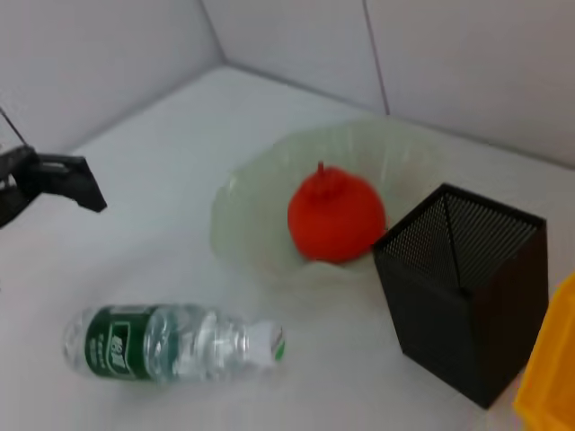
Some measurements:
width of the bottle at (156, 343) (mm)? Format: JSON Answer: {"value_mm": 56}
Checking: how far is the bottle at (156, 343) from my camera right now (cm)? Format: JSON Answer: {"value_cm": 40.3}
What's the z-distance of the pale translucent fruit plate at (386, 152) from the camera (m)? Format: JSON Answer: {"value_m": 0.539}
